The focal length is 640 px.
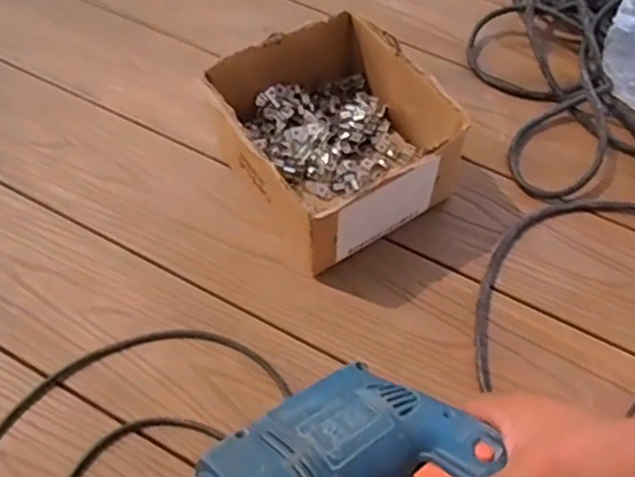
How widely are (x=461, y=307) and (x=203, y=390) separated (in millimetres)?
260

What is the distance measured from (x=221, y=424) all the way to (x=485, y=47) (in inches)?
22.29

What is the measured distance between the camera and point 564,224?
0.690 metres

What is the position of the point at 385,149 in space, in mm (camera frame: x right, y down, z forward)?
(77, -100, 717)

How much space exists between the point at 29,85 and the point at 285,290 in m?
0.435

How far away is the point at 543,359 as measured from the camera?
0.613 metres

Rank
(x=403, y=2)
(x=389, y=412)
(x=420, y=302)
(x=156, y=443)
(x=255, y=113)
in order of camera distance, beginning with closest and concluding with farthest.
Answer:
(x=389, y=412) → (x=156, y=443) → (x=420, y=302) → (x=255, y=113) → (x=403, y=2)

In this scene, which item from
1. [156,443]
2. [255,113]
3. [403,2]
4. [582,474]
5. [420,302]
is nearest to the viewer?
[582,474]

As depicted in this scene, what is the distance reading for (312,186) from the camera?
2.267 ft

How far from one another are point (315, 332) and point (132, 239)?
221 mm

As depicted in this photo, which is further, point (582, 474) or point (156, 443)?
point (156, 443)

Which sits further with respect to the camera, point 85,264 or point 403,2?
point 403,2

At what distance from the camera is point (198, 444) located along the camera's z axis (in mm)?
585

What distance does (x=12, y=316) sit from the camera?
0.654 meters

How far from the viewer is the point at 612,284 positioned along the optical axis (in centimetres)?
65.1

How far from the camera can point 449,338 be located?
627 millimetres

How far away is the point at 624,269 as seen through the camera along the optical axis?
0.660 metres

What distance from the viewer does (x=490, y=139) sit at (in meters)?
0.747

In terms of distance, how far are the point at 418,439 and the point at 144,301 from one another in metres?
0.353

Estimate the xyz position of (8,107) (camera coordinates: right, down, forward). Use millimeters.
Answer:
(-370, -158, 795)

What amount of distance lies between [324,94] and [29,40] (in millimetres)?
415

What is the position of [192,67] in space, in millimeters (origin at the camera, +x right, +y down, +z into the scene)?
(-158, -218, 822)
